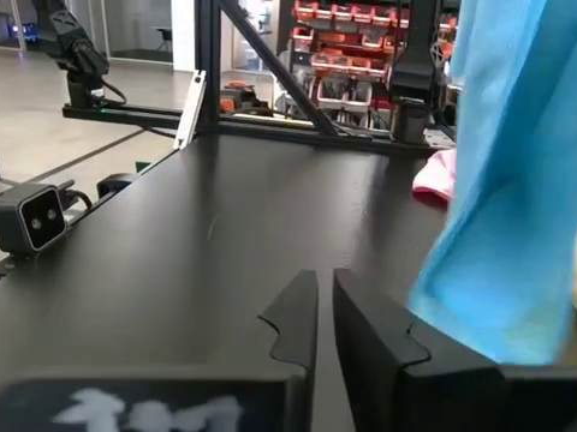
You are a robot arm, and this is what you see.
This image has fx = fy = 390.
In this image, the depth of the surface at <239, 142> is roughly 63.3 centimeters.
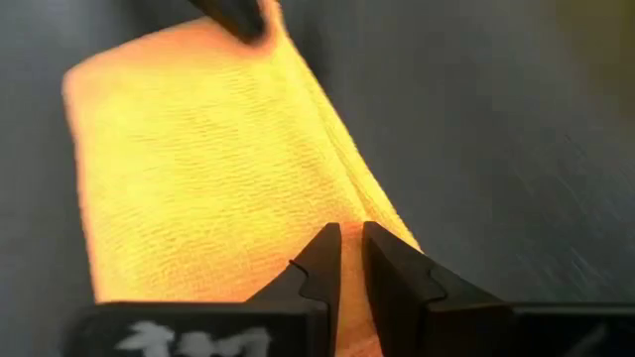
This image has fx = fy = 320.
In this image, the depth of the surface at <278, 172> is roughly 12.5 centimeters.
